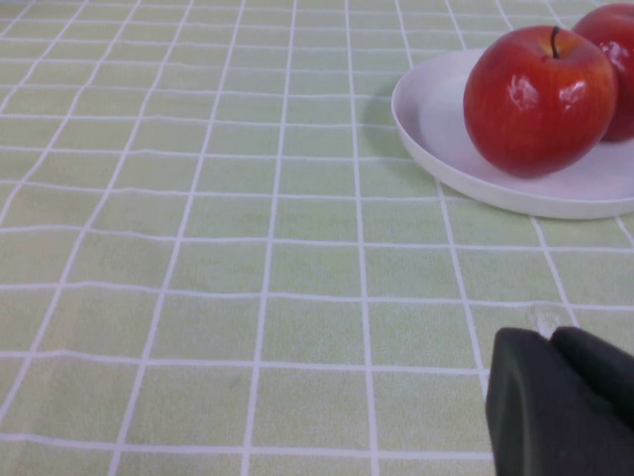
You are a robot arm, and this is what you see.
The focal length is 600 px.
farther of the apple at x=540, y=98 and the white plate at x=446, y=119: the white plate
d(the spot at pixel x=349, y=32, the white plate at x=446, y=119): 166 mm
the spot at pixel x=349, y=32 depth (from camera): 527 mm
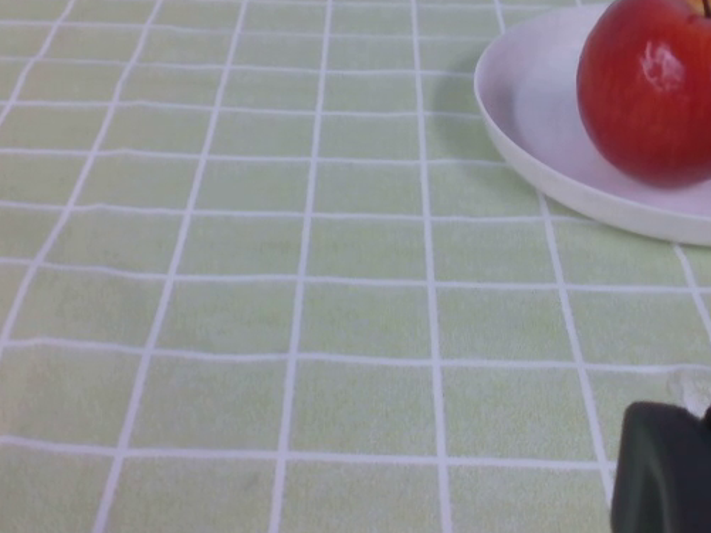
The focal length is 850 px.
farther of the apple at x=684, y=77 and the white plate at x=539, y=116: the white plate
d(the white plate at x=539, y=116, the apple at x=684, y=77): 98 mm
the spot at pixel x=158, y=213 depth (from camera): 352 mm
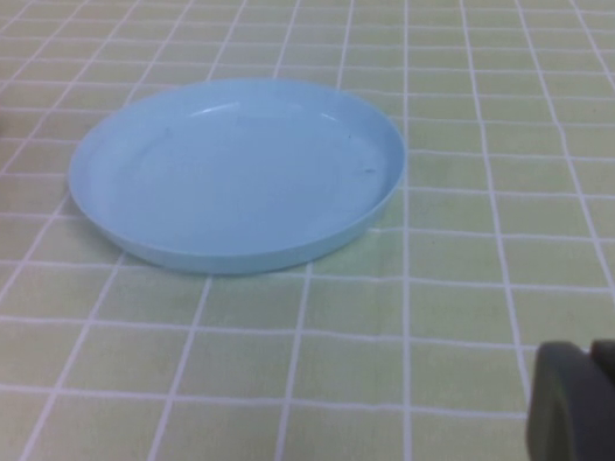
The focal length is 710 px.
farther of the spot at pixel x=148, y=7 and the blue plate at x=235, y=174: the spot at pixel x=148, y=7
d(the spot at pixel x=571, y=311, the blue plate at x=235, y=174): 209 mm
the spot at pixel x=398, y=360 depth (from camera): 312 mm
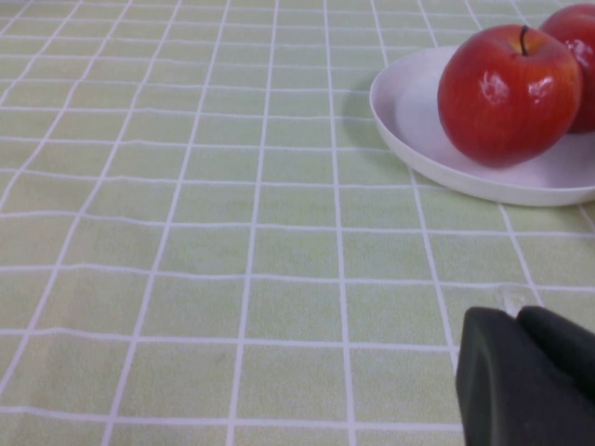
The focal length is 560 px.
farther of the spot at pixel x=421, y=102 and the spot at pixel x=497, y=184: the spot at pixel x=421, y=102
d(the white plate at x=418, y=122, the spot at pixel x=412, y=344): 195 mm
the spot at pixel x=17, y=62 depth (from camera): 477 mm
